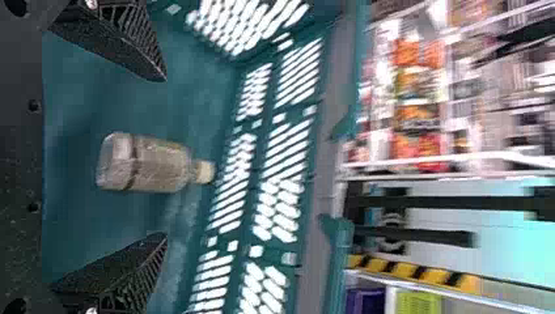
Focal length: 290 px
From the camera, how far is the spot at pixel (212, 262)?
38.7 cm
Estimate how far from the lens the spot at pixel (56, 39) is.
32.4 cm
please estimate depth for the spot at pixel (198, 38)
43.8 cm
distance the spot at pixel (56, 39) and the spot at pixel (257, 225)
31.7 cm
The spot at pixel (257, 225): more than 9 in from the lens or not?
Yep
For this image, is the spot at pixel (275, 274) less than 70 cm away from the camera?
Yep
